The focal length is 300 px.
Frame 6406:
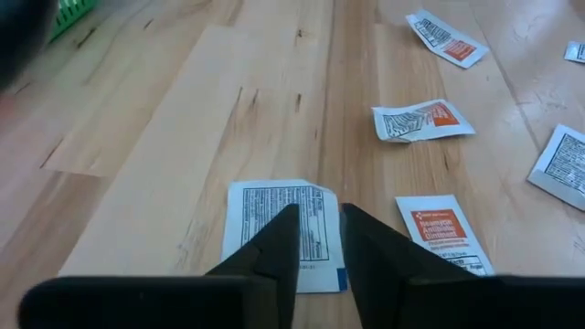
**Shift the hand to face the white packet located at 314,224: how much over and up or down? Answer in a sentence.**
Move the gripper 0.1cm to the left and 1.4cm down.

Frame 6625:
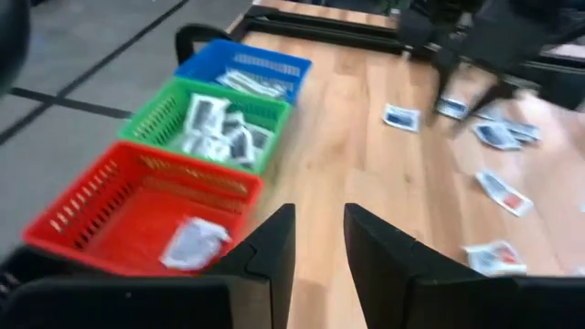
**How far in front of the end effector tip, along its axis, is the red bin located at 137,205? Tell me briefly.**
17.0cm from the fingertips.

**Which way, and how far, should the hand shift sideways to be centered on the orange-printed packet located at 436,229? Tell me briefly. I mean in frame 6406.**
Best guess: 5.3cm to the right.

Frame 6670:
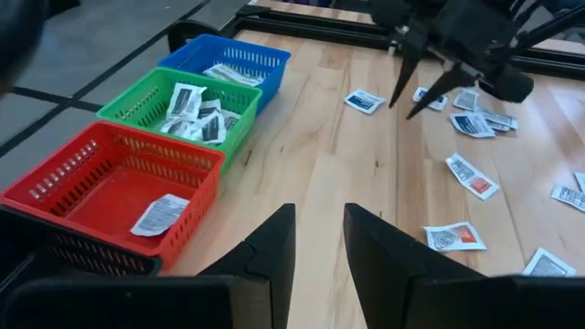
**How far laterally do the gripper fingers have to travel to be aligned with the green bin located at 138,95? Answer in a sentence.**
My estimate is 20.2cm to the left.

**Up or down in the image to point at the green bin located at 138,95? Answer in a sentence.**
Move up in the image.

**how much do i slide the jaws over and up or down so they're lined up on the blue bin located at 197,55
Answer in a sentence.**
The move is 16.1cm to the left and 6.3cm up.

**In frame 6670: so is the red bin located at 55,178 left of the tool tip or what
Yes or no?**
Yes.

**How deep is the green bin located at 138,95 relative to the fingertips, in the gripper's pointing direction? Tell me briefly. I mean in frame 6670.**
Roughly 27.1cm ahead of the tips.

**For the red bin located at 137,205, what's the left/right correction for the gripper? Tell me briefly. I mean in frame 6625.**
Approximately 17.0cm to the left.

